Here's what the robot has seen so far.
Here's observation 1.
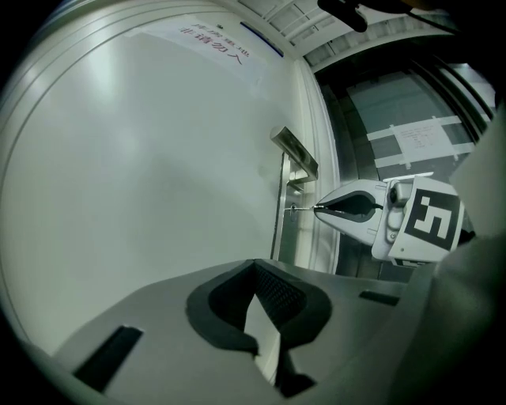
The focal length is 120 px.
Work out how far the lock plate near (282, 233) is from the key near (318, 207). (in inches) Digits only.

3.0

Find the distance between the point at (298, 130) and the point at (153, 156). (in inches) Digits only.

14.1

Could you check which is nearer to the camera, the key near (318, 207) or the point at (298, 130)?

key near (318, 207)

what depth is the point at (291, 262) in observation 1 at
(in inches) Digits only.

8.5

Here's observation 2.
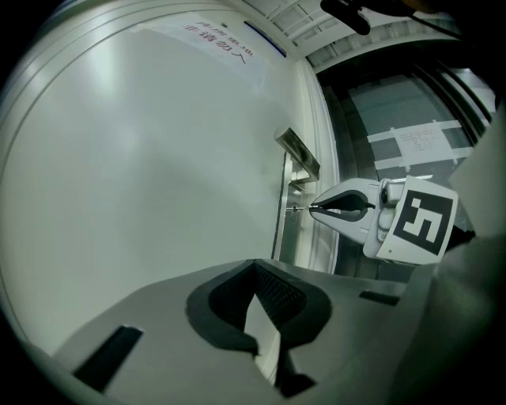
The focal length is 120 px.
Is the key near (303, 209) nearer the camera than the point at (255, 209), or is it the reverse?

point at (255, 209)

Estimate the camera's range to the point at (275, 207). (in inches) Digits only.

8.3

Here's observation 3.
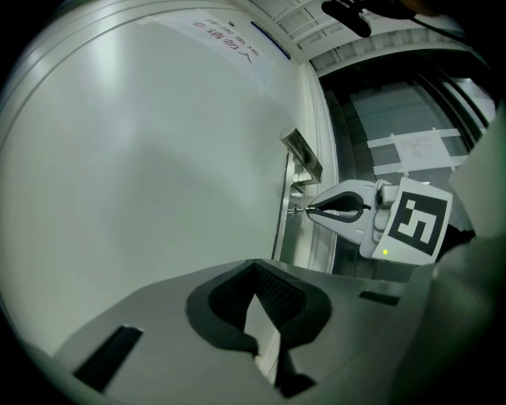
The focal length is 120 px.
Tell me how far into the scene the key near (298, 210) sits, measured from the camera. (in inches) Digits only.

9.2

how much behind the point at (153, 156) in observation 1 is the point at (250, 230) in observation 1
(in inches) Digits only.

2.9

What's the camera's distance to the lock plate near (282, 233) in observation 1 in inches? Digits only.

8.0

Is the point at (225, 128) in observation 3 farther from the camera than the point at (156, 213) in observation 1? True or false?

True

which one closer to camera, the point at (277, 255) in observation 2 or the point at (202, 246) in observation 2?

point at (202, 246) in observation 2

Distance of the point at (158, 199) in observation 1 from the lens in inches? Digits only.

4.1

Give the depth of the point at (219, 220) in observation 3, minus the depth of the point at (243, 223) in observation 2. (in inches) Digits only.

-1.1

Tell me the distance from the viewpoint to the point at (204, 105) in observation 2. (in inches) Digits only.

5.2

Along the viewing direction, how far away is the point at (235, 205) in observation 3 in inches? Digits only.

6.0

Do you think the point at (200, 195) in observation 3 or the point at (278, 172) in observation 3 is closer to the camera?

point at (200, 195) in observation 3

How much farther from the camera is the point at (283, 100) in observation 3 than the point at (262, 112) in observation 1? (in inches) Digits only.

1.8

